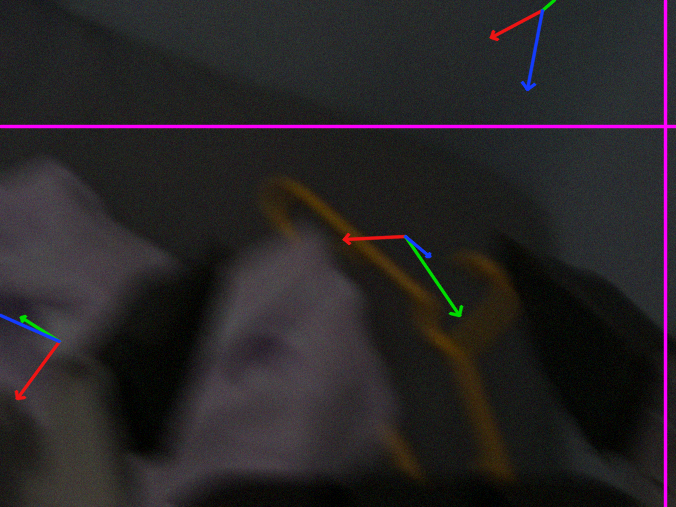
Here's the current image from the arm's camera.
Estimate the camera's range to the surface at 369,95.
Around 53.9 cm
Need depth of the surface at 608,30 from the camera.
Around 38.0 cm
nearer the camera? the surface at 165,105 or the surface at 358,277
The surface at 358,277
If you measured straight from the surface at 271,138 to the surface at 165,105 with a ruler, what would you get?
Around 18.4 cm
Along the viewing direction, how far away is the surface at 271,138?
Around 50.8 cm
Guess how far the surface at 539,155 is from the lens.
Around 48.3 cm
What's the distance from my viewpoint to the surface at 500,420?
Around 33.2 cm
